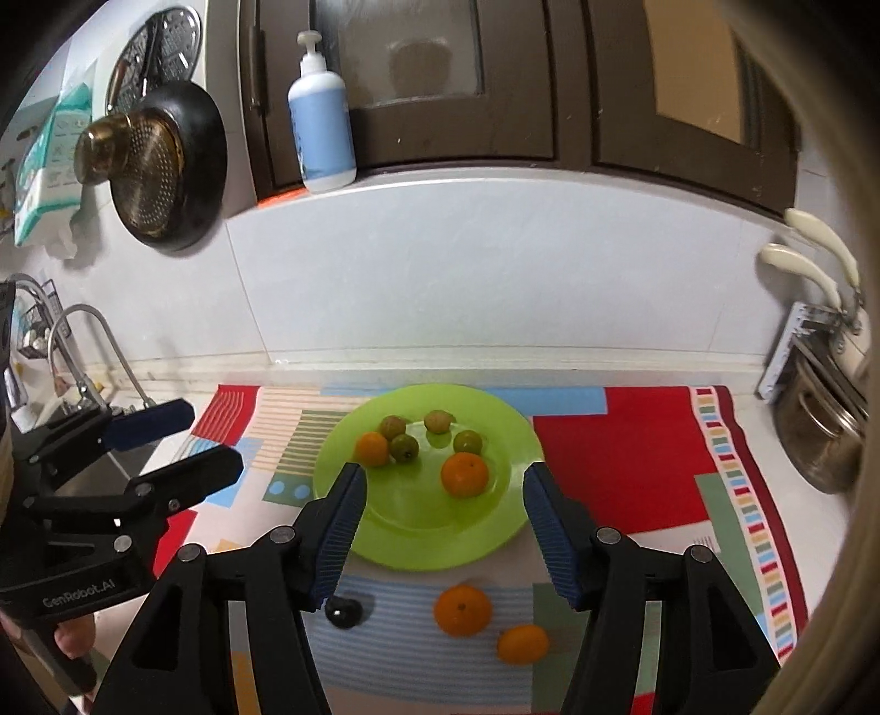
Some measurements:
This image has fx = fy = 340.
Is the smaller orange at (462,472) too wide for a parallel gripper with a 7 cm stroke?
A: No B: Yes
A

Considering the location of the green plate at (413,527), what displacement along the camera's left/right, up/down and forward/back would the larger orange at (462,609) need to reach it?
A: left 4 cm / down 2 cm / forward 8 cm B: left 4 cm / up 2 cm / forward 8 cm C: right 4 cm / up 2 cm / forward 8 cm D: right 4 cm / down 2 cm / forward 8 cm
B

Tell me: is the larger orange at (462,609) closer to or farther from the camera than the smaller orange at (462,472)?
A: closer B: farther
A

